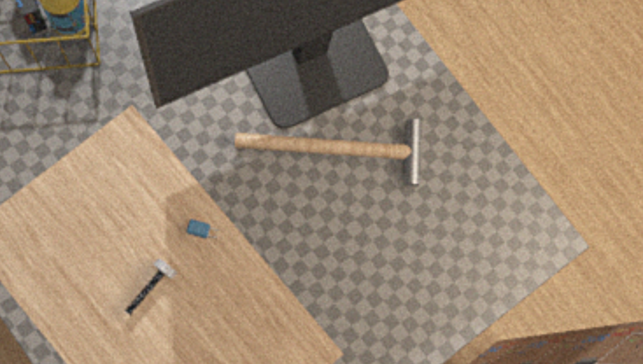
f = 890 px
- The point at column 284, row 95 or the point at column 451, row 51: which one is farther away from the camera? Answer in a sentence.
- The point at column 451, row 51 is further.
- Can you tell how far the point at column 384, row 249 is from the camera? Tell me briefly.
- Depth: 4.8 ft.
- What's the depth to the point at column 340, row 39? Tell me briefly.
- About 5.0 ft from the camera.
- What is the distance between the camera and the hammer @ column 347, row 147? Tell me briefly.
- Approximately 4.8 ft.
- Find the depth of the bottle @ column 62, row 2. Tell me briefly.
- Depth: 4.4 ft.
